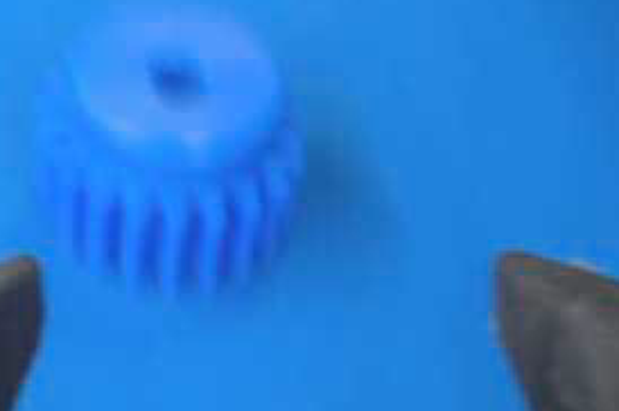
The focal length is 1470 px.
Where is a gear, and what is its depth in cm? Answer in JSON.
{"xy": [168, 141], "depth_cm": 33.1}
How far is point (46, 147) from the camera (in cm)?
34.6
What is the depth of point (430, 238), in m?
0.38
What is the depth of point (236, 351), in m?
0.35
